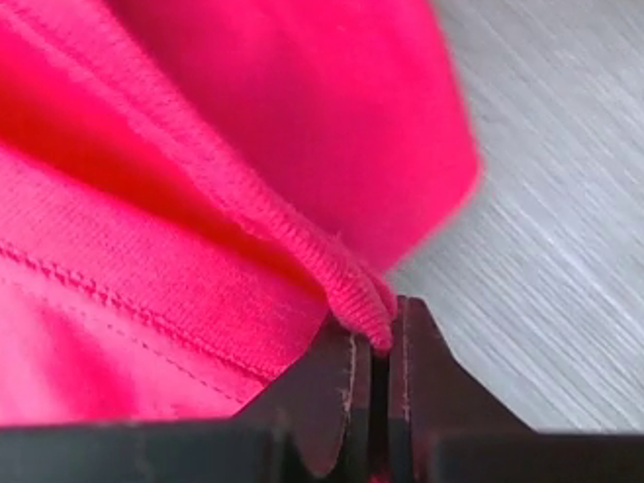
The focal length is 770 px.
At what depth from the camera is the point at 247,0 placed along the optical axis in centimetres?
20.1

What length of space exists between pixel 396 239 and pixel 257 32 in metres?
0.07

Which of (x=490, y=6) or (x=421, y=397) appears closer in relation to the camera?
(x=421, y=397)

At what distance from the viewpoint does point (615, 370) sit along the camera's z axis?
0.769 feet

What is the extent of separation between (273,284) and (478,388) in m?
0.06

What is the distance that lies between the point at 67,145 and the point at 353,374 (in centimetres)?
9.4

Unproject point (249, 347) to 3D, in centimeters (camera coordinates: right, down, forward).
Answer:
(-1.3, 2.0, 14.7)

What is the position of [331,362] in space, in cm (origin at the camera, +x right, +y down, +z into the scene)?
(0.2, 1.7, 10.7)

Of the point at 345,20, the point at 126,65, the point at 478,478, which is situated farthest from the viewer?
the point at 345,20

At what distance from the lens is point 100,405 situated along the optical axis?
21.1 centimetres

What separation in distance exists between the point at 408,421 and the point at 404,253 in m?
0.12

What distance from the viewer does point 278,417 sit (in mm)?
88

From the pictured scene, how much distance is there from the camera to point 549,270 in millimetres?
230

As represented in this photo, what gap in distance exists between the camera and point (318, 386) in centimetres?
9.8

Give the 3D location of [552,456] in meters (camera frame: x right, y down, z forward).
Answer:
(0.010, 0.010, 0.034)

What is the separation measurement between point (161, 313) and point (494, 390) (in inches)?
4.82

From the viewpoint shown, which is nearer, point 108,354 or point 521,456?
point 521,456

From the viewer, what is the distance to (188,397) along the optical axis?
203mm

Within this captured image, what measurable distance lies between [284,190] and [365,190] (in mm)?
21

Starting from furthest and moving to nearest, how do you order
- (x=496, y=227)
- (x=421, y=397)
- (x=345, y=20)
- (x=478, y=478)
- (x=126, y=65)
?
(x=496, y=227) > (x=345, y=20) > (x=126, y=65) > (x=421, y=397) > (x=478, y=478)

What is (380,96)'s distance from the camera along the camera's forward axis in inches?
8.06

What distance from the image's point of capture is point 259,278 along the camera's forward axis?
0.15 metres
